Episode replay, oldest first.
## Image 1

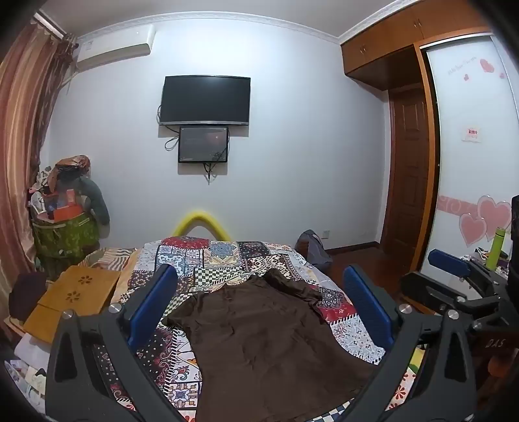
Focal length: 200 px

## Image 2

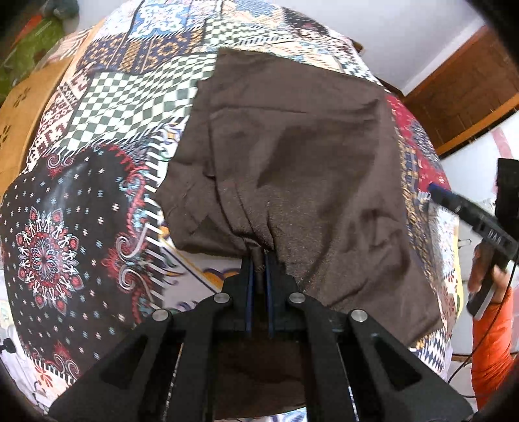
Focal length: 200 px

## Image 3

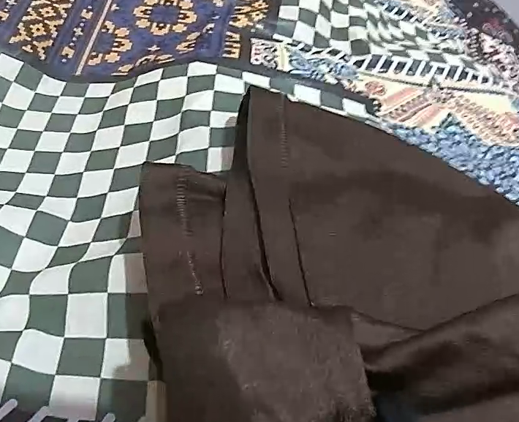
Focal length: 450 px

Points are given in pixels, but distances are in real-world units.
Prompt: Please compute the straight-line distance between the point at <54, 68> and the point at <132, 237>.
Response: 0.14 m.

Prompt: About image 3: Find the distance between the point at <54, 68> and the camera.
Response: 0.23 m.

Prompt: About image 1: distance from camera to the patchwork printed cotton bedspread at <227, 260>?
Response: 0.89 m.

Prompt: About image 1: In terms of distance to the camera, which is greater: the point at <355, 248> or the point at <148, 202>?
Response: The point at <355, 248>.

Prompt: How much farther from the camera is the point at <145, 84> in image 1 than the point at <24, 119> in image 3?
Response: 1.05 m.

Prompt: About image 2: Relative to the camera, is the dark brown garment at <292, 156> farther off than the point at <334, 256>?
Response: Yes.

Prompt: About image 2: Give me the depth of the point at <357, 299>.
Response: 0.12 m.

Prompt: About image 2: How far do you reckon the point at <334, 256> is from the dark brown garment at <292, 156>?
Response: 0.08 m.

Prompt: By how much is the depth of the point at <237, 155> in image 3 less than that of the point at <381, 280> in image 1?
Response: 1.40 m.

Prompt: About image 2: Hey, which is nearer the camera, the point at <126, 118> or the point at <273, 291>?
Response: The point at <273, 291>.

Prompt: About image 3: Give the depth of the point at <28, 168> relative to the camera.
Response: 0.19 m.

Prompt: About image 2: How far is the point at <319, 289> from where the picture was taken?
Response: 0.11 m.

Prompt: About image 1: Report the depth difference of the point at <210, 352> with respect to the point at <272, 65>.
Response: -1.17 m.

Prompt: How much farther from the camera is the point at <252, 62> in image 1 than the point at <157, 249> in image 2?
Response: 1.32 m.

